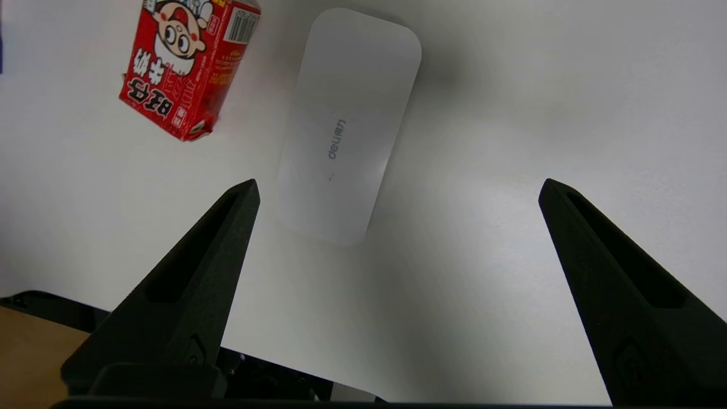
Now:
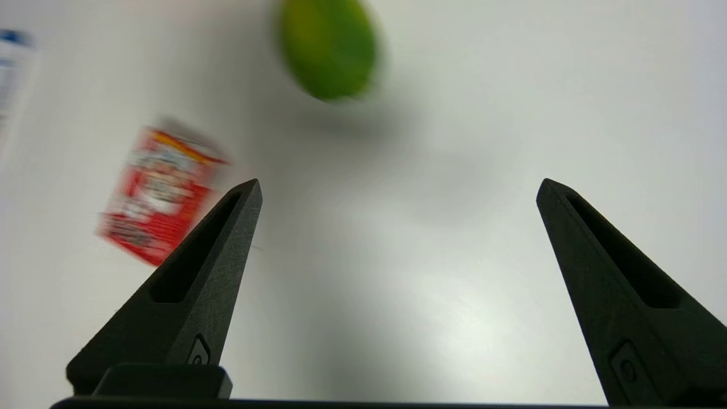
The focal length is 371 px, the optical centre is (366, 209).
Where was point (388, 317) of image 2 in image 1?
[442, 220]
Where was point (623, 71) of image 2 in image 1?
out of view
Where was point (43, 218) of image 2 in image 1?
[69, 78]
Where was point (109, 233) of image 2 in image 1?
[126, 95]
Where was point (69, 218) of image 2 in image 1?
[94, 80]
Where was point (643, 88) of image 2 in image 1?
out of view
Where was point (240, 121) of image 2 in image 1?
out of view
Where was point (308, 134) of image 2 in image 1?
out of view
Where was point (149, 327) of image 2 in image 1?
on the gripper
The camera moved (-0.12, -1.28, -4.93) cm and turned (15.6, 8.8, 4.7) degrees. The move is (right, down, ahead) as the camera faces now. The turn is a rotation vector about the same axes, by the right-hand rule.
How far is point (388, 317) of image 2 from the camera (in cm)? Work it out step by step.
Same point in image 1: (442, 220)
Lens distortion: small
Corrected for the turn = (442, 220) rotated by (-15.6, -8.8, -4.7) degrees = (391, 319)
Disparity in x = 391 − 388 = 3 px, too small to triangulate
Depth ≈ 29.1 cm
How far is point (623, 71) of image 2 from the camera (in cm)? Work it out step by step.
Same point in image 1: out of view, so can't triangulate
Depth ≈ 28.4 cm
